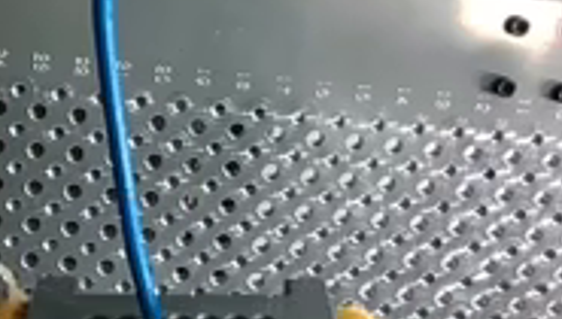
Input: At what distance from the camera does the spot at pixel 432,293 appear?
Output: 497 mm
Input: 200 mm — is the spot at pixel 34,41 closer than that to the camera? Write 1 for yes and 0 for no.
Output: 0
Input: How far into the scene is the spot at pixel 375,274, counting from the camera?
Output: 489 mm
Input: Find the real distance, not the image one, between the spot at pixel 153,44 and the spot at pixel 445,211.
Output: 173 mm
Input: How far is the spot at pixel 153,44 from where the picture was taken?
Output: 442 mm
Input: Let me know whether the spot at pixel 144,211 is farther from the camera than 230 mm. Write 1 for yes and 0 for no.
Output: 1
